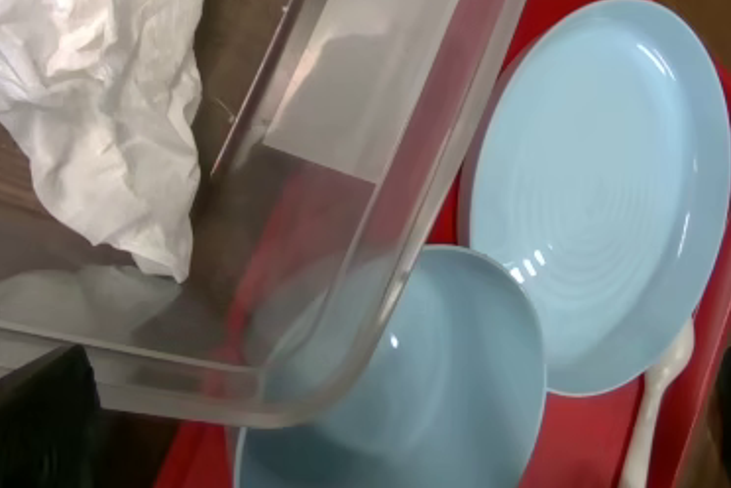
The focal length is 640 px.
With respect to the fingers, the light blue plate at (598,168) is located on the right.
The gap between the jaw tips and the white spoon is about 31 cm.
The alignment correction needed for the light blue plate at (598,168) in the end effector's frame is 9 cm to the right and 7 cm down.
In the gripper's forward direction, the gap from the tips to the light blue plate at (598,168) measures 21 cm.
